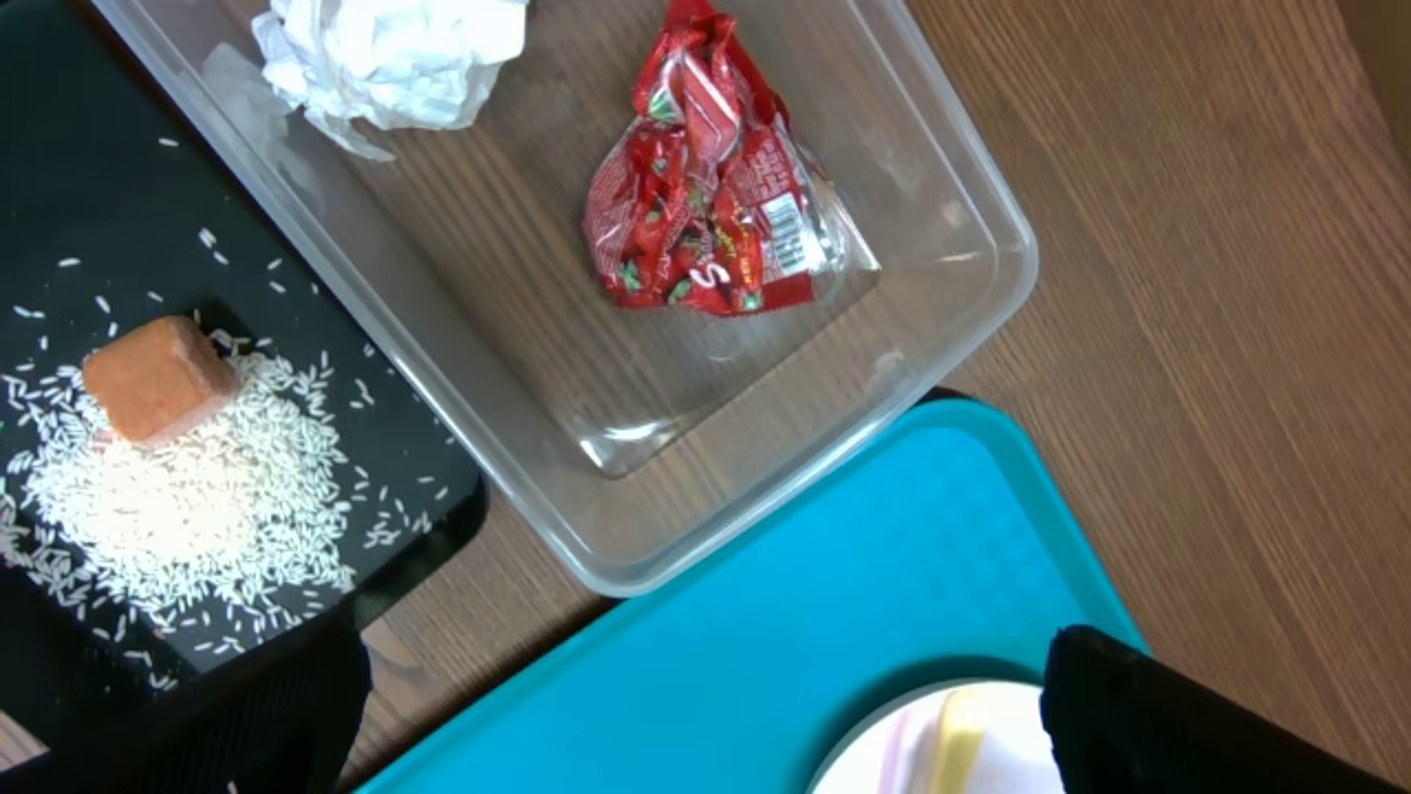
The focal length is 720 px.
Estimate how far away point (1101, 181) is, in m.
0.343
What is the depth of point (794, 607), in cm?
34.1
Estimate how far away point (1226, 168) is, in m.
0.353
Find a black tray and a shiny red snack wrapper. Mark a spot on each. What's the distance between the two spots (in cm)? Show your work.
Black tray: pixel (115, 197), depth ~ 27.2 cm
Shiny red snack wrapper: pixel (708, 239), depth ~ 28.7 cm
Offset in the image plane ~ 22.8 cm
Depth offset = 28.7 - 27.2 = 1.5 cm
Straight-line distance = sqrt(offset in the image plane**2 + depth offset**2) = sqrt(22.8**2 + 1.5**2) = 22.8 cm
